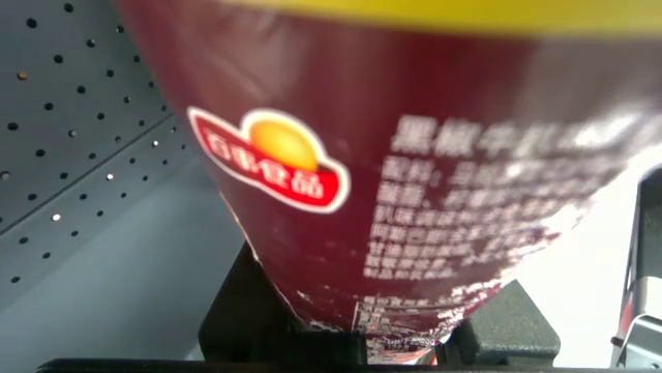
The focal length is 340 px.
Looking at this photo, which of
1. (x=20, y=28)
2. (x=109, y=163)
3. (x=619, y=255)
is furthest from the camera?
(x=619, y=255)

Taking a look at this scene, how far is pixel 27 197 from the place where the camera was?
24.2 centimetres

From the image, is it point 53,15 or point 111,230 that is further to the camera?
point 111,230

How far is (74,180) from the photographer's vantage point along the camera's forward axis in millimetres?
266

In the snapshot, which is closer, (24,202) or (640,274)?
(24,202)

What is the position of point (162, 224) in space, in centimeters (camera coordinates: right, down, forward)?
(-17.4, 3.4, 34.9)

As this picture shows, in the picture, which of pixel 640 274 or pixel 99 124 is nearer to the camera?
pixel 99 124

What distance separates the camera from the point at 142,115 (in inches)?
11.43

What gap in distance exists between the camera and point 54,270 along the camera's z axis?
277 mm

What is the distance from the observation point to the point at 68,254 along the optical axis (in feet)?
0.927

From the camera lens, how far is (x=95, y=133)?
0.264 metres

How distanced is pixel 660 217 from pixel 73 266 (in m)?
0.646

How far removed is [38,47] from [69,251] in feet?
0.528

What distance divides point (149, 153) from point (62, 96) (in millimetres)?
83

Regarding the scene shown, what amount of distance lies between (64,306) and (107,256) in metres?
0.052

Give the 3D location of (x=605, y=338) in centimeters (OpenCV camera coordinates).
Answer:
(31.3, 16.7, 38.1)

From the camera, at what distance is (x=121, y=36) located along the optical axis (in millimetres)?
252

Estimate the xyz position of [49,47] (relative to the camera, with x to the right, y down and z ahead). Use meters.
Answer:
(-0.185, -0.095, 0.219)

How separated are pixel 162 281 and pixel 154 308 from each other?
35 mm

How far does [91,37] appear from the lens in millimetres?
237

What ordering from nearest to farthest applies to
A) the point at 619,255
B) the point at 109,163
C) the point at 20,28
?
1. the point at 20,28
2. the point at 109,163
3. the point at 619,255

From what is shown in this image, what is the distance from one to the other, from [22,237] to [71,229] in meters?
0.032

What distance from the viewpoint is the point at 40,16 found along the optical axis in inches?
8.28
